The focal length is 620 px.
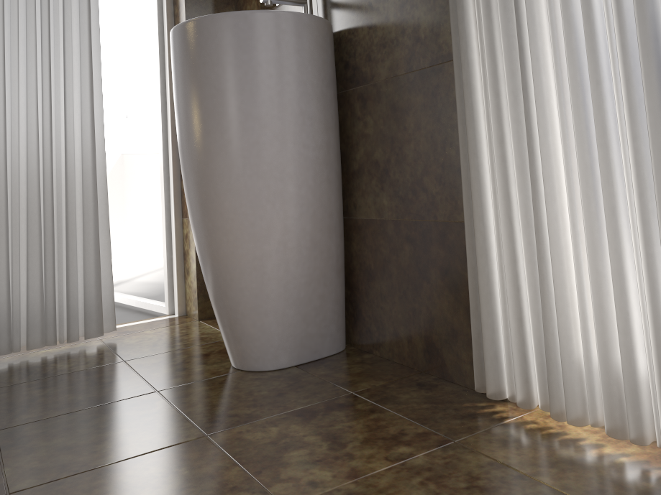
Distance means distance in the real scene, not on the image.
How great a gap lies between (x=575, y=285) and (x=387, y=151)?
617 millimetres

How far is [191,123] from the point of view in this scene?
1.55 m

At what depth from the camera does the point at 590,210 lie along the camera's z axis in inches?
40.9

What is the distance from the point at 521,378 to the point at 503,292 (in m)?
0.15

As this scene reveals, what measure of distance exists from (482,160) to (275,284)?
0.63 metres

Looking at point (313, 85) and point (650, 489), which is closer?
point (650, 489)

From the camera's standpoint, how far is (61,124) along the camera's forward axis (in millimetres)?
2014

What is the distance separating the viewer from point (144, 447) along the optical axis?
128 cm

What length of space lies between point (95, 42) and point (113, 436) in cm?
132

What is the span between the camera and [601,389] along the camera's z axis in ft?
3.56

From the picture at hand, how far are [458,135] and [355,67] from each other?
498mm

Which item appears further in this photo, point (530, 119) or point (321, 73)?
point (321, 73)

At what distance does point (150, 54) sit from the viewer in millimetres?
2462

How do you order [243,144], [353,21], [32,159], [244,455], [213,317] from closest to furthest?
[244,455] < [243,144] < [353,21] < [32,159] < [213,317]

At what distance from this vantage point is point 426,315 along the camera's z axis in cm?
153

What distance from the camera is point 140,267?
8.80 feet

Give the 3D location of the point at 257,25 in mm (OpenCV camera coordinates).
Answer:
(-181, -540, 1464)

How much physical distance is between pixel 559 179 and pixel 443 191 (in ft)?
1.16

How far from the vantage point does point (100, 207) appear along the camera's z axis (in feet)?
6.94

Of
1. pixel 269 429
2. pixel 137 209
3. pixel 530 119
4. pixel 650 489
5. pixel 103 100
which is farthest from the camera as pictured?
pixel 103 100

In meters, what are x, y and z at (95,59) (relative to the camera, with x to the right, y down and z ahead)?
(-0.81, -0.63, 2.05)

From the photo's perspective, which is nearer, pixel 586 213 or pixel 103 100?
pixel 586 213

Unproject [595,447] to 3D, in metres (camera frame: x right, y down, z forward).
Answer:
(0.44, 0.32, 1.13)
